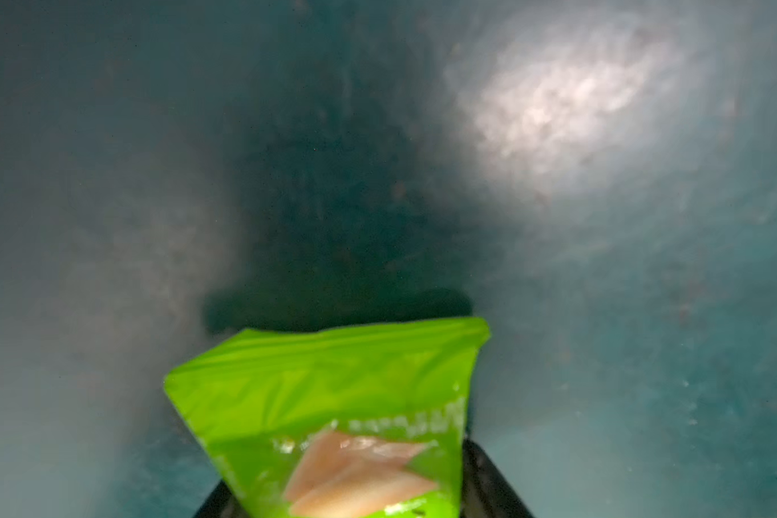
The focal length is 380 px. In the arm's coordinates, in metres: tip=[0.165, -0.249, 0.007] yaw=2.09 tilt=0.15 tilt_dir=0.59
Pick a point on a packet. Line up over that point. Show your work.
Packet: at (342, 449)
Going straight down, the gripper lands at: (363, 462)
Offset right in the image ≈ -0.004 m
Offset up in the image ≈ 0.033 m
Image right, in the arm's axes = (cos(yaw), sin(yaw)) = (cos(2.09), sin(2.09)) = (-0.496, 0.868)
Image up, in the arm's axes = (-sin(yaw), cos(yaw)) = (-0.868, -0.496)
Move = offset right * image right + offset up * image up = -0.004 * (-0.496, 0.868) + 0.033 * (-0.868, -0.496) = (-0.027, -0.020) m
Target = tip + move = (0.165, -0.249) + (-0.027, -0.020) = (0.138, -0.269) m
Length of the move = sqrt((-0.027)^2 + (-0.020)^2) = 0.034 m
Lined up before moving (within 0.02 m)? 0.034 >= 0.02, so no
